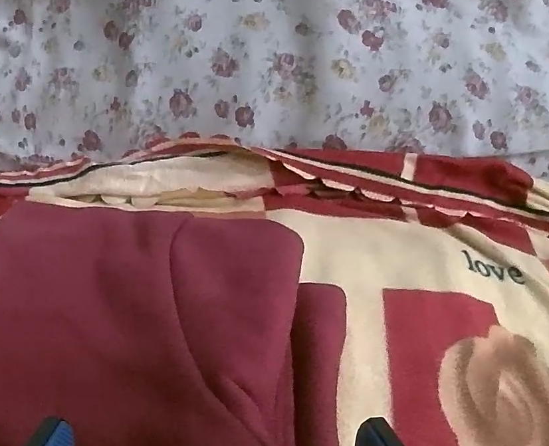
Q: Estimate depth: the maroon garment @ (112, 375). Tell me briefly.
A: Roughly 13.4 centimetres.
Q: From where the camera stands, is pixel (186, 443) or pixel (139, 1) closer? Tell me briefly.
A: Pixel (186, 443) is the nearer one.
Q: Say the depth of pixel (391, 301). Tell me briefly.
A: Roughly 25.7 centimetres.
Q: Check if pixel (224, 348) is closer to camera than pixel (320, 151).
A: yes
Q: Tell me how far into the scene pixel (140, 129) sits, measured from the camera. Tell me briefly.
A: Depth: 41.2 centimetres.
Q: What's the length of the vector from the maroon garment @ (112, 375) to pixel (140, 129)? Tell me briefly.
A: Looks like 32.9 centimetres.
